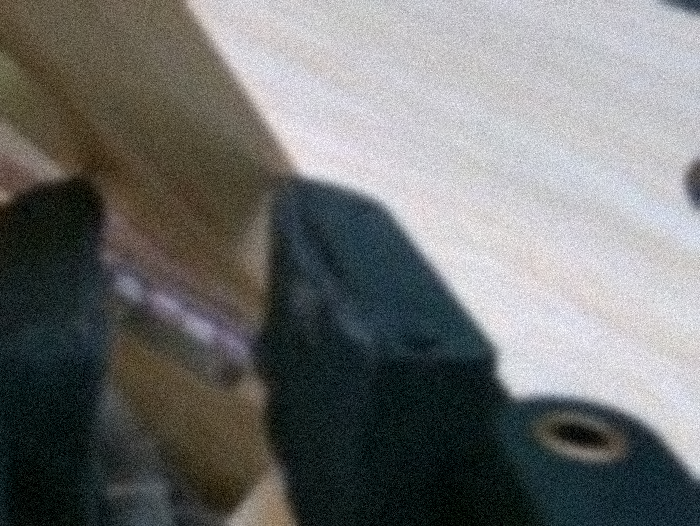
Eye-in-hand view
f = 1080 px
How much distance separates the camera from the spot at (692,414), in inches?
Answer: around 12.4 in
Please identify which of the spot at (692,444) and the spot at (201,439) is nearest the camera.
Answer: the spot at (201,439)
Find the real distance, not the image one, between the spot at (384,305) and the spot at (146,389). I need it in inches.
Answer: around 5.9 in
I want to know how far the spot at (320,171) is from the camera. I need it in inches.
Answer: around 14.3 in
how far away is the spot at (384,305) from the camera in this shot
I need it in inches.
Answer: around 3.3 in
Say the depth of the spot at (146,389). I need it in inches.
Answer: around 8.9 in
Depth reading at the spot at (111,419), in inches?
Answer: around 8.1 in
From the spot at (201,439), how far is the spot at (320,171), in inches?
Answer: around 6.1 in
